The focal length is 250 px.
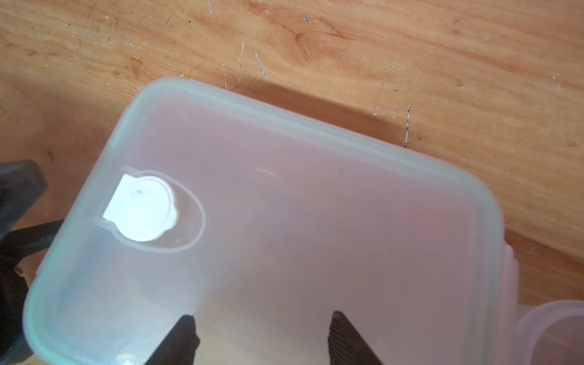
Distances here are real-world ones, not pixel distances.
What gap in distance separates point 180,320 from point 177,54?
0.754 feet

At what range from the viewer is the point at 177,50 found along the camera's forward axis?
23.1 centimetres

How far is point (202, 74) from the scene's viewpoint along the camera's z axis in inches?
8.84

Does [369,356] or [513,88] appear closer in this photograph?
[369,356]

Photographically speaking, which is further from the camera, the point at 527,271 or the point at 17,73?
the point at 17,73

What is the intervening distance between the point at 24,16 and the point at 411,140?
0.41 meters

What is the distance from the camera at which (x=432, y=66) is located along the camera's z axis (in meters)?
0.24

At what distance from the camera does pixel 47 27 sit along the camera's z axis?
0.767 ft

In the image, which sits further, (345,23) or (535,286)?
(345,23)

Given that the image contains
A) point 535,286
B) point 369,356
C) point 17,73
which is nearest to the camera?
point 369,356

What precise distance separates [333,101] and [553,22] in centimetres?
21.3

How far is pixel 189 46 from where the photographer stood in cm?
23.3

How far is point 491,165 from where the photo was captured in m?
0.21

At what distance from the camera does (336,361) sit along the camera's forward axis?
8.8 centimetres

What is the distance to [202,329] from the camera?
0.14 metres

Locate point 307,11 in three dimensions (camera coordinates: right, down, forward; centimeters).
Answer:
(1.3, -15.6, 25.1)

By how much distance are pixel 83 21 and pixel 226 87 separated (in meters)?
0.18

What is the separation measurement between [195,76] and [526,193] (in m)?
0.28

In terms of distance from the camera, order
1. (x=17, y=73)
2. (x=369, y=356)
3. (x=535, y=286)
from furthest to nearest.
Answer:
(x=17, y=73), (x=535, y=286), (x=369, y=356)

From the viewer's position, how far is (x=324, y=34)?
243 millimetres

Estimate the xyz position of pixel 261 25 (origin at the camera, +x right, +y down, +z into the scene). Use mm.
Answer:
(-31, -143, 244)

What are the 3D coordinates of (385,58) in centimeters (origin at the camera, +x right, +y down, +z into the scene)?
(8.2, -10.3, 23.7)

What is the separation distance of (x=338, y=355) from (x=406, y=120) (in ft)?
0.61
